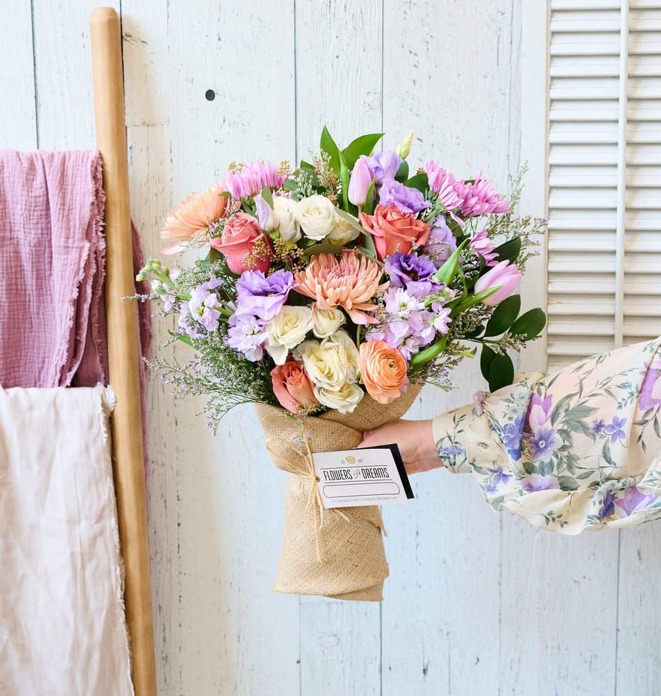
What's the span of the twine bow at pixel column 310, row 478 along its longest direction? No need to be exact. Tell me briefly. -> Around 13 cm long.
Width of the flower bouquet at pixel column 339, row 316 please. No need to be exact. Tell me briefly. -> Around 34 cm across.
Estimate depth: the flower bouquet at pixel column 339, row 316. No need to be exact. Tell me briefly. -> I'd say 69 cm.
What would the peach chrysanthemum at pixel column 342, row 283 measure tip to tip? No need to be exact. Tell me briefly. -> About 7 cm, I think.
